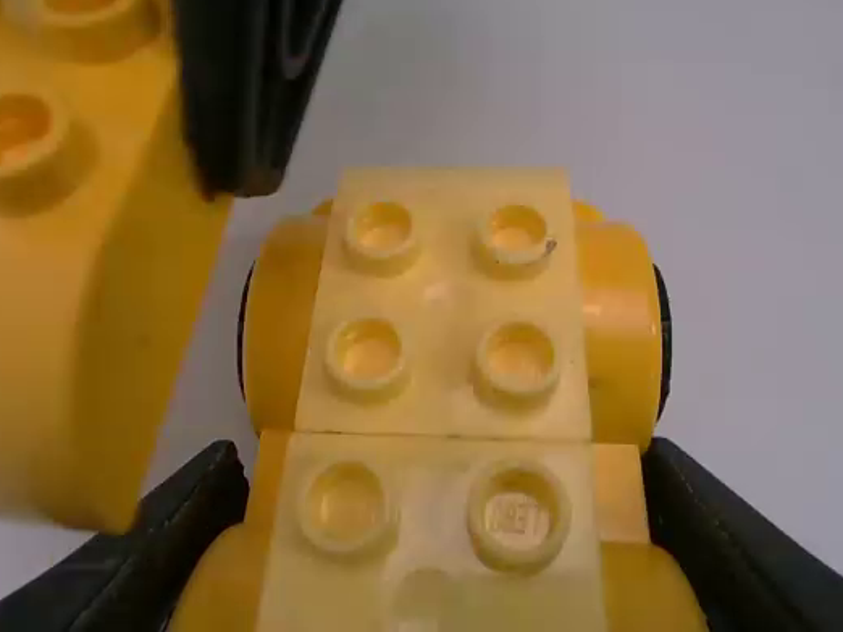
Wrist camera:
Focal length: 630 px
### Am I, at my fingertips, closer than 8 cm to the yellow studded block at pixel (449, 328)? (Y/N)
Y

